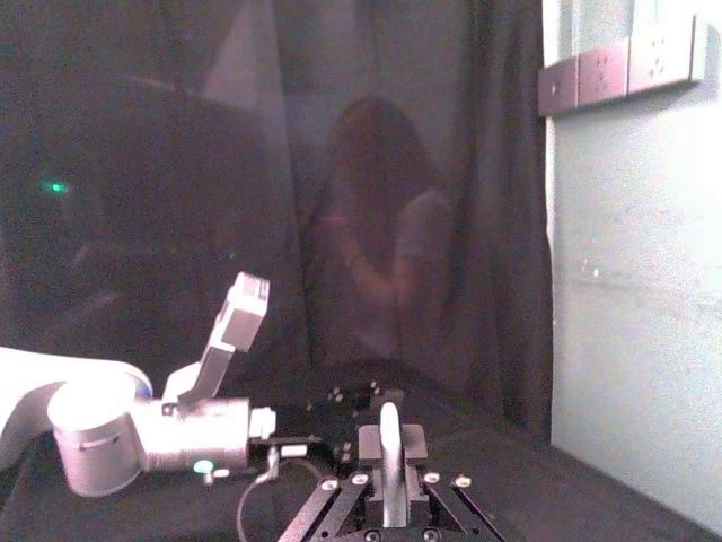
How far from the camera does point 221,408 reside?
37.7 cm

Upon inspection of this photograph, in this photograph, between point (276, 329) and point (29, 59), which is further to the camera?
point (276, 329)

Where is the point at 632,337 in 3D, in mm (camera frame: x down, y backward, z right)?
(112, -757, 467)

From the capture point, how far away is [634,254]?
0.739 m

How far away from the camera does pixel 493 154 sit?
2.786 feet

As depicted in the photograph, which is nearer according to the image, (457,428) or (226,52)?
(457,428)

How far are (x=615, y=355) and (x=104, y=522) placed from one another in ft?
2.625

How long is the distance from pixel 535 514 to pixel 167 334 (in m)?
0.617

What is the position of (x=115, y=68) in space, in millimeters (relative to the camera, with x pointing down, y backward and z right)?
(-307, -664, -369)

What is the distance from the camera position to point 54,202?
0.672 metres

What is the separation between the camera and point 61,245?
0.685 metres

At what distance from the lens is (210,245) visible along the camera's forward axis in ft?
2.480

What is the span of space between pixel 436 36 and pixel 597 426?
781 mm

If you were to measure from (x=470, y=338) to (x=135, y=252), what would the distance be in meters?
0.642

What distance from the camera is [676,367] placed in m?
0.699

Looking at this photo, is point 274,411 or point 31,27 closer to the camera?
point 274,411

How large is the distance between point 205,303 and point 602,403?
29.33 inches

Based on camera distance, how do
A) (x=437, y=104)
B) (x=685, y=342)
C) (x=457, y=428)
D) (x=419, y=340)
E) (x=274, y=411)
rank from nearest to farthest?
(x=274, y=411) → (x=457, y=428) → (x=685, y=342) → (x=437, y=104) → (x=419, y=340)

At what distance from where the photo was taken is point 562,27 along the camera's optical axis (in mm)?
797

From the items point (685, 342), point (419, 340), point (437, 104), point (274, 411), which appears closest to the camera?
point (274, 411)

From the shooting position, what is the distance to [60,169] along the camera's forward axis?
666 mm

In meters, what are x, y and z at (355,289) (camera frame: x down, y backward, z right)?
(0.034, -0.861, -0.009)

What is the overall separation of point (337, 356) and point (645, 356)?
0.543m
